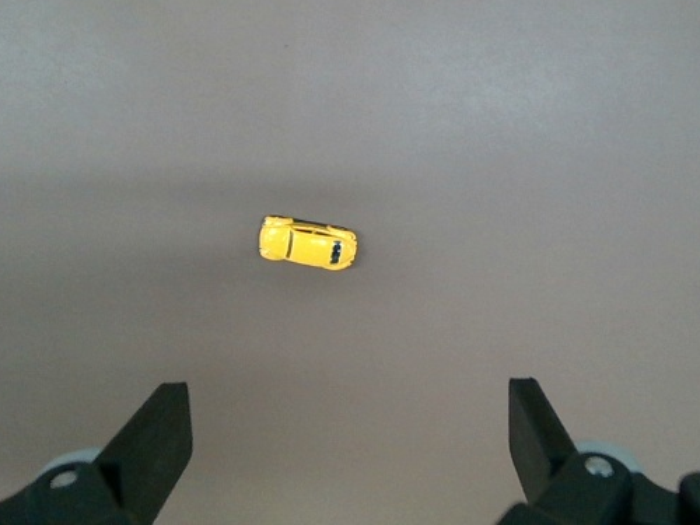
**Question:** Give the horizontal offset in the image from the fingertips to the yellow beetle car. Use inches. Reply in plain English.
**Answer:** For the fingers to line up with the yellow beetle car, the hand should shift 2.6 inches left.

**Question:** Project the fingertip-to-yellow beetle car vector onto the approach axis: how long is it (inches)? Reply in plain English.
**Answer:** Along the tool axis, the yellow beetle car sits beyond the tool tip by 16.0 inches.

